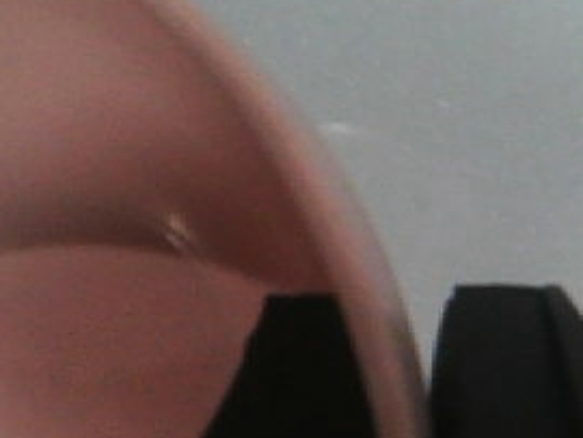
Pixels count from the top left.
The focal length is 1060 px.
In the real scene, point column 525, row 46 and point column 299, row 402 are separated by 0.16 m, point to point.
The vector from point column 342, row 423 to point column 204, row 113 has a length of 0.07 m.
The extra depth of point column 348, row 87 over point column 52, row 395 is 0.08 m.
